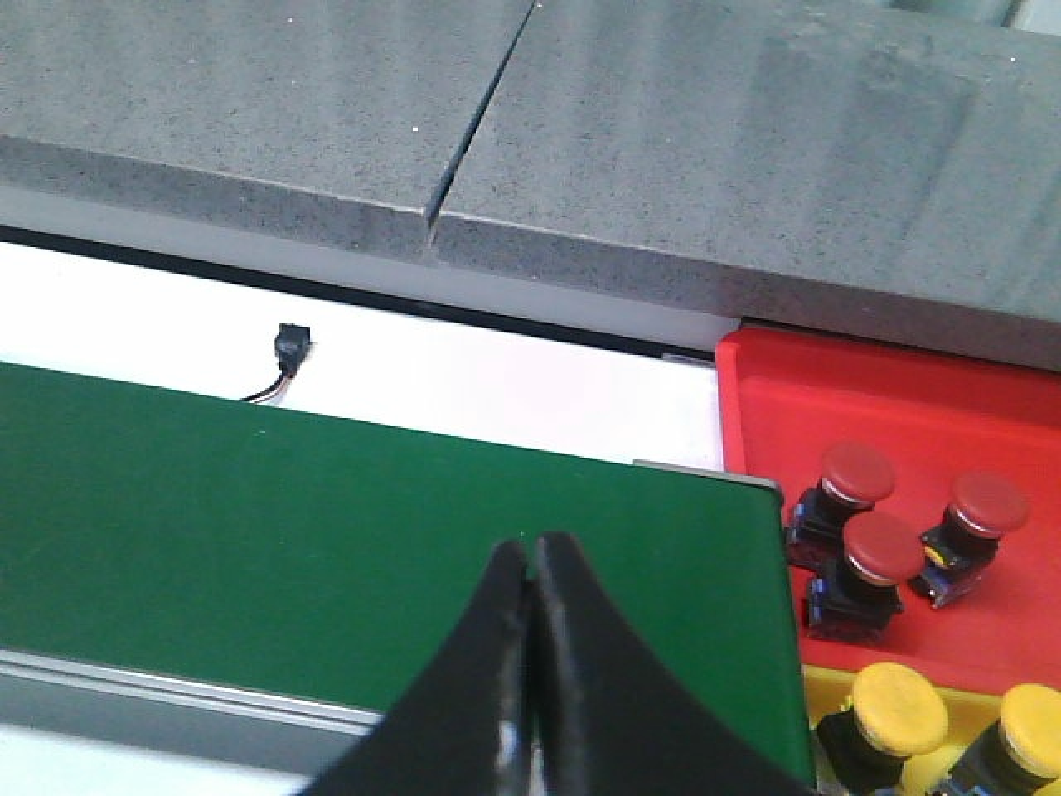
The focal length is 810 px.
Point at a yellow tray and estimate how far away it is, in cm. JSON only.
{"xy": [973, 712], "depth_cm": 37.5}
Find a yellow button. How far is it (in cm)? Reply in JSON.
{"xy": [901, 712], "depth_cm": 32.0}
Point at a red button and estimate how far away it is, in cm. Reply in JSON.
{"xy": [856, 471], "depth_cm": 41.0}
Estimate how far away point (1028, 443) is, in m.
0.55
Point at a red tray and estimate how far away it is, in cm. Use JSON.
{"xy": [945, 415], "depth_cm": 55.1}
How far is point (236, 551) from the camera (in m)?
0.35
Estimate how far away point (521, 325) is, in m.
0.58
